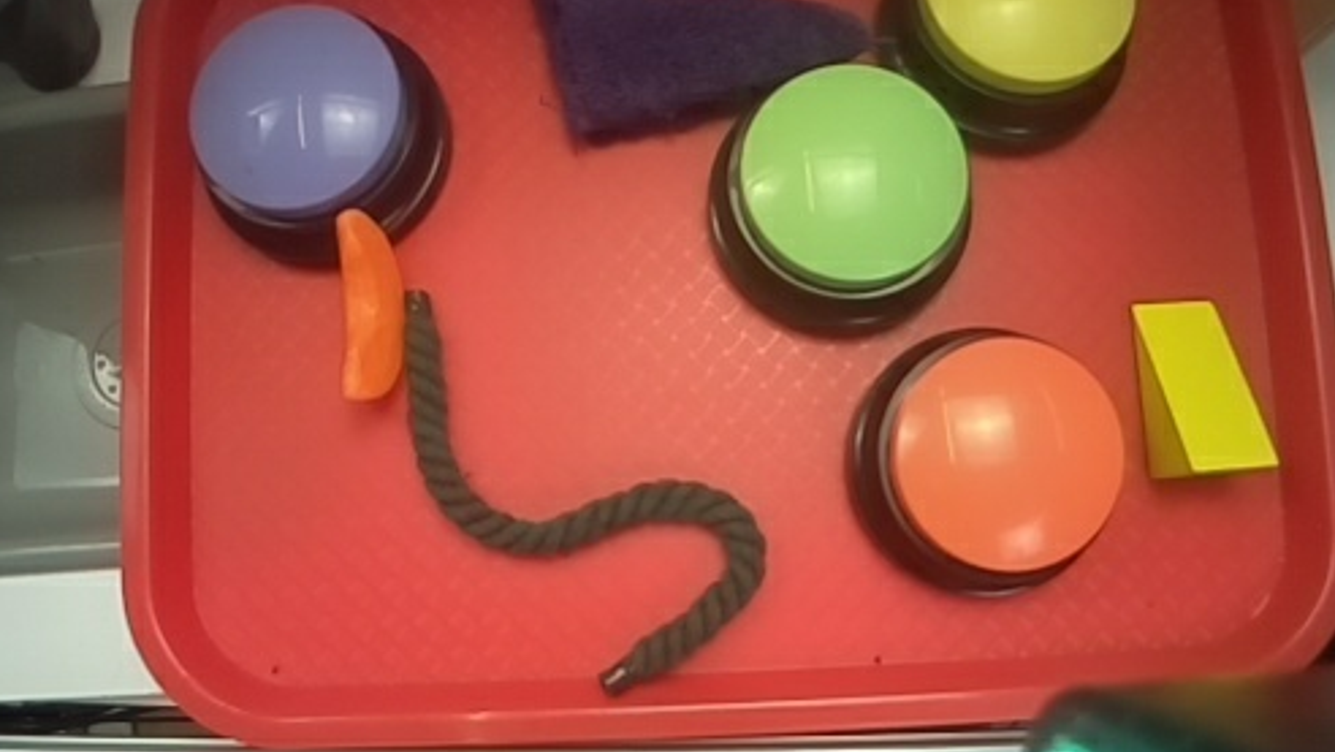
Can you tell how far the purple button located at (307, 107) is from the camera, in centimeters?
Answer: 27 cm or so.
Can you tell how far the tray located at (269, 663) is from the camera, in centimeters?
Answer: 29 cm or so.
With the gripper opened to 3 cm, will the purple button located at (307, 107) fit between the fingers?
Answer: No.
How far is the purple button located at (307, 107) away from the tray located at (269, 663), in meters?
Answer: Roughly 0.18 m.
